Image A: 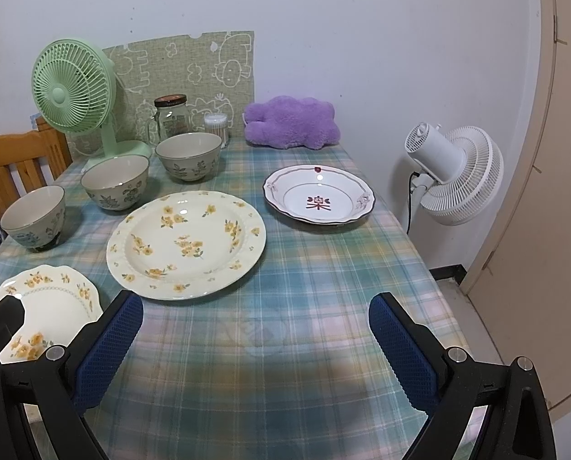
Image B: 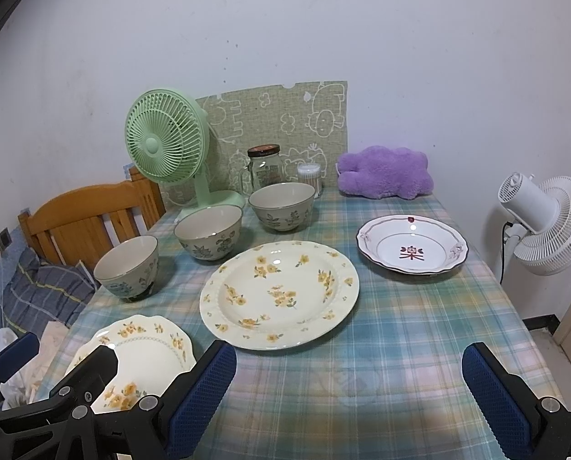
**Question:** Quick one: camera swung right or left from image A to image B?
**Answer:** Left.

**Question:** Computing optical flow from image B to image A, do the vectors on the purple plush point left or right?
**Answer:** Left.

